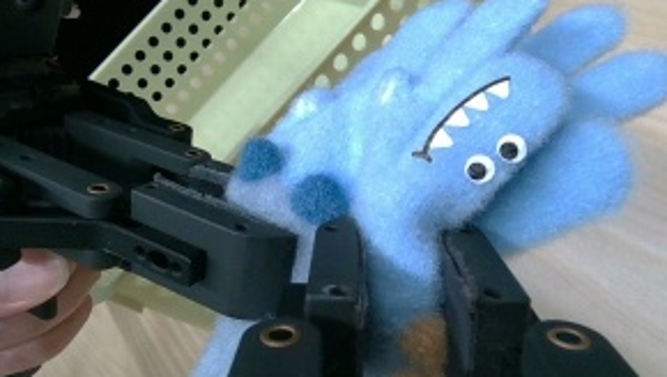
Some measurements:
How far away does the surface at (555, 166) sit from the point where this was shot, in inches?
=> 3.4 in
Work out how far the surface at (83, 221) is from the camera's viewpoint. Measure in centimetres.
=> 11.2 cm
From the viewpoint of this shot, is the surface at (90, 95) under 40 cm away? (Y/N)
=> Y
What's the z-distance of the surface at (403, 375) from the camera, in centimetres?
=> 8.3 cm
